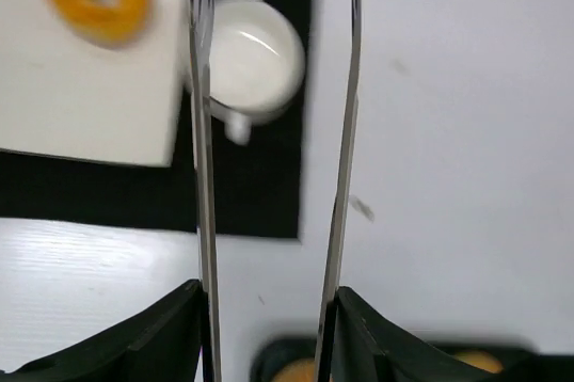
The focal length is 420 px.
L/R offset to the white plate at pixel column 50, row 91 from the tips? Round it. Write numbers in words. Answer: Left by eight inches
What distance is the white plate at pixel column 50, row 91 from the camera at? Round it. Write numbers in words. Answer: Fifteen inches
